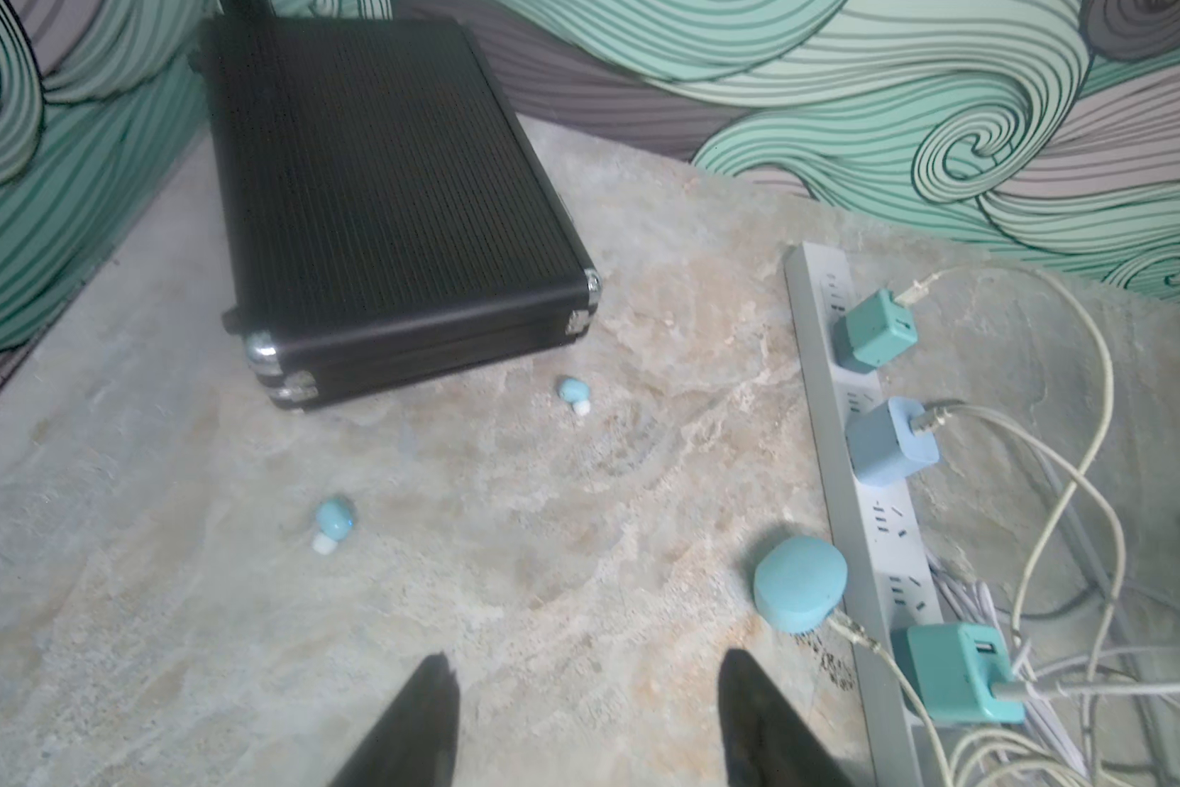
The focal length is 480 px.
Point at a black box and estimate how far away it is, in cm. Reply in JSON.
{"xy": [369, 183], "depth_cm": 31.8}
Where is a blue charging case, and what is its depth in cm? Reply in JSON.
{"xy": [800, 582], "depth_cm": 28.0}
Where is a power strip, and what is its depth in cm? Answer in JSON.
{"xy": [878, 524], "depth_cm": 31.3}
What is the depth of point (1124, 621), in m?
0.346
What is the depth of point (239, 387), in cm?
29.6
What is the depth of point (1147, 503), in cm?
41.7
